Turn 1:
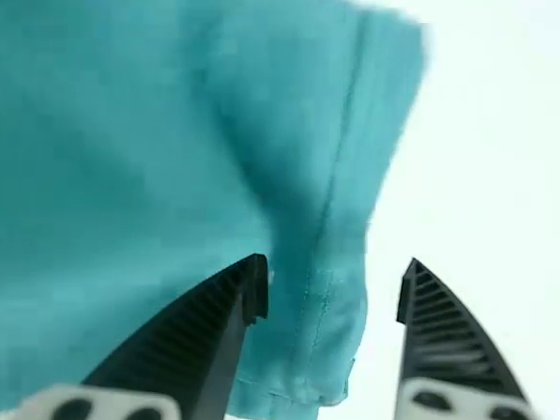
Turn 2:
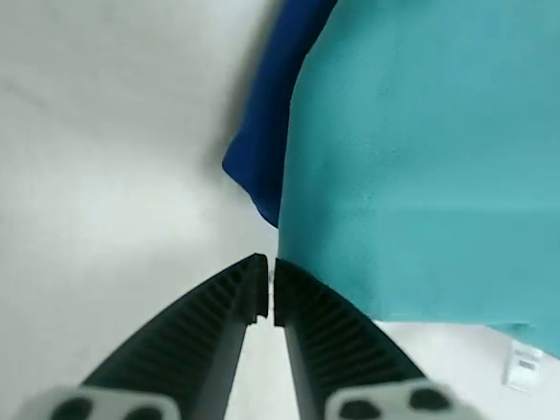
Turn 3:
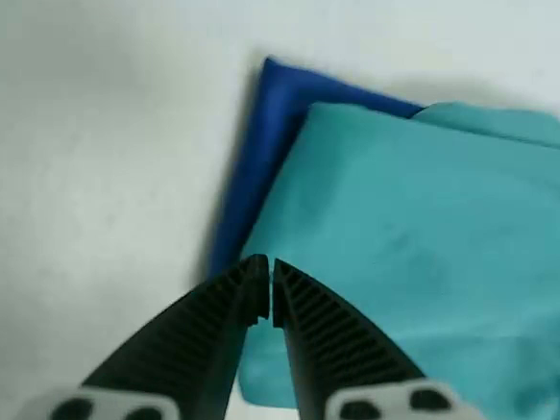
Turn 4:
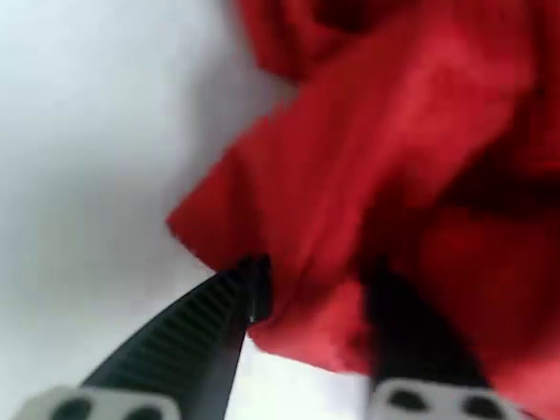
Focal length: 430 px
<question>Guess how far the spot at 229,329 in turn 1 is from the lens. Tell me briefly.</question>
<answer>Around 4.1 inches.</answer>
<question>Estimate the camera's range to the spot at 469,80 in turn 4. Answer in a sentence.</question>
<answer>Its depth is about 4.5 inches.</answer>
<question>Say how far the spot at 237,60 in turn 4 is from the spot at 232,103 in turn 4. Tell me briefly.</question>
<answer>Somewhere around 0.5 inches.</answer>
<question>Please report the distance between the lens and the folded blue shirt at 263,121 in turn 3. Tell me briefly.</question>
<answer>7.6 inches, roughly.</answer>
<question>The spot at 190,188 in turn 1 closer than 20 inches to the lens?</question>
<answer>Yes.</answer>
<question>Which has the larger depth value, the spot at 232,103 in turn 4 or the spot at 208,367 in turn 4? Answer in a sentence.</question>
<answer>The spot at 232,103 in turn 4 lies farther out.</answer>
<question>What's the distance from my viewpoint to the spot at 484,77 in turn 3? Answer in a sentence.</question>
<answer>It's 8.2 inches away.</answer>
